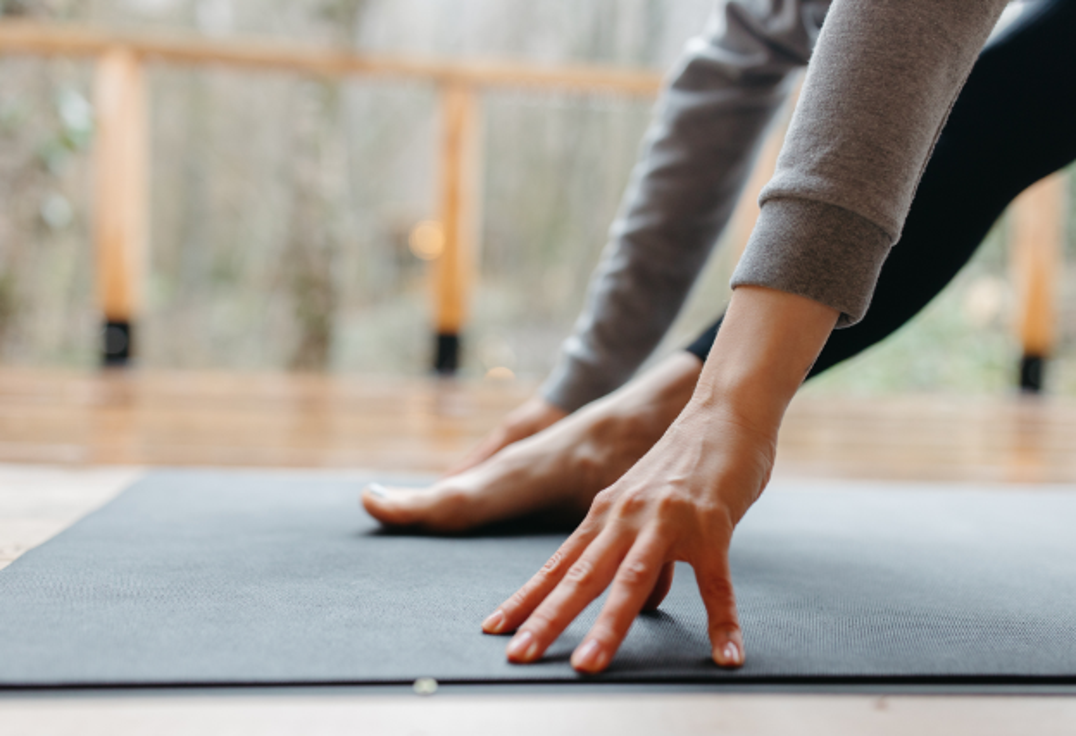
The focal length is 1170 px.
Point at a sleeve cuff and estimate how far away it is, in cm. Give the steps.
Location: (816, 255)
Edges: (750, 238), (880, 271)
Apparent size = √((880 − 750)² + (271 − 238)²) = 134 px
True size ≈ 8.3 cm
Depth = focal length × true size ÷ apparent size = 1170 × 8.3 ÷ 134 = 72.5 cm
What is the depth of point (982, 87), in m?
0.951
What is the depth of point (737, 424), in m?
0.726
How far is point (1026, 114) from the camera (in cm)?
93.8
